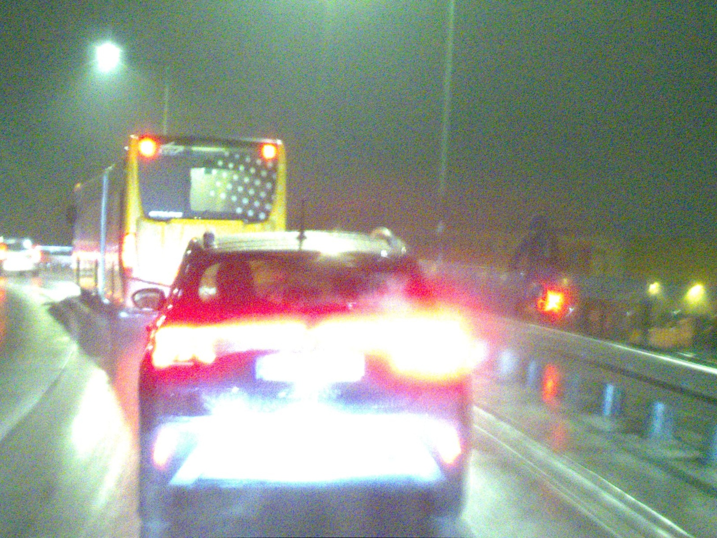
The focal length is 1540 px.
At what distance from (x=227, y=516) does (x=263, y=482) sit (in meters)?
0.23

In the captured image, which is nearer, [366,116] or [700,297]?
[366,116]

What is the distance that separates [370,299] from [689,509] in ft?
7.66

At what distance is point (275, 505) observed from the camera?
22.9ft

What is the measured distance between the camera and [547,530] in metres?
7.64

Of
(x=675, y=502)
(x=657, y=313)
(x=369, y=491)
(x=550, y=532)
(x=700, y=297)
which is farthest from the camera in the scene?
(x=657, y=313)

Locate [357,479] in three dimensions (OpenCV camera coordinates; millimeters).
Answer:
(-5, 950, 6985)

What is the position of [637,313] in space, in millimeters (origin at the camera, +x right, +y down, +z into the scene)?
(3759, 592, 20815)

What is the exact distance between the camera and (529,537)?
7156 mm

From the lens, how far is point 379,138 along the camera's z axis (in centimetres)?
702

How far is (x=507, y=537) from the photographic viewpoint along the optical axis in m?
7.09

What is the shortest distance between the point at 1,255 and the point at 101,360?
5116cm

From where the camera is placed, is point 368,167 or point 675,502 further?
point 675,502

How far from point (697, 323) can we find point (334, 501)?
12.3 m

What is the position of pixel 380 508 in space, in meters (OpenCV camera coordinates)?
(0.10, 1.09, 7.04)

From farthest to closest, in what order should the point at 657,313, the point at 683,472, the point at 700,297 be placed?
the point at 657,313
the point at 700,297
the point at 683,472

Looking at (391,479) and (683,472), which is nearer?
(391,479)

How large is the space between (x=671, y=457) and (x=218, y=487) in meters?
4.07

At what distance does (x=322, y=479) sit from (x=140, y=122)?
53.7 feet

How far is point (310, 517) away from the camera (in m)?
7.12

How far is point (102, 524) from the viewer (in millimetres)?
6957

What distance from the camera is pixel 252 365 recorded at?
702 centimetres

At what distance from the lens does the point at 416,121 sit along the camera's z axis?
23.6 ft
